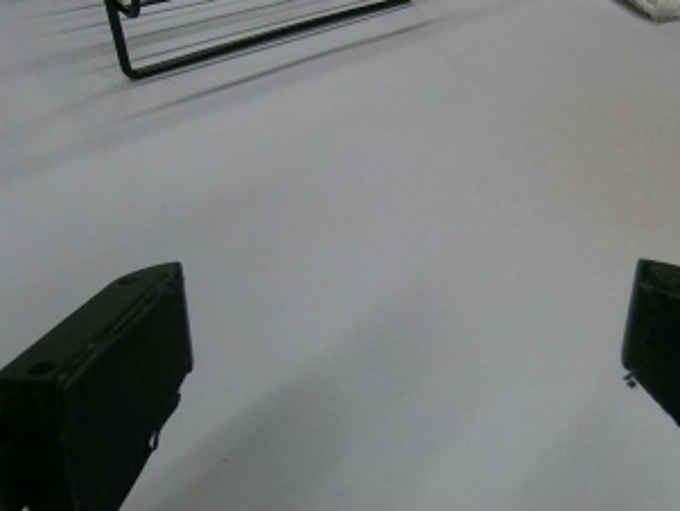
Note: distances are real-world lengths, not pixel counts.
Measured point to point, the spot at pixel (330, 238) and the spot at pixel (613, 109) are 201 millimetres apart.
By my estimate, the spot at pixel (613, 109) is 276 millimetres from the camera.
The camera is separated from the spot at pixel (461, 23) by 315 millimetres.
The distance between the lens and the spot at pixel (434, 28) is 305 millimetres.
Depth comparison of the spot at pixel (3, 163) and the spot at pixel (12, 317): the farther is the spot at pixel (3, 163).
The range from the camera to the spot at pixel (330, 238) is 185 millimetres.
The camera's distance to the spot at pixel (369, 213) comes out to 197 millimetres.
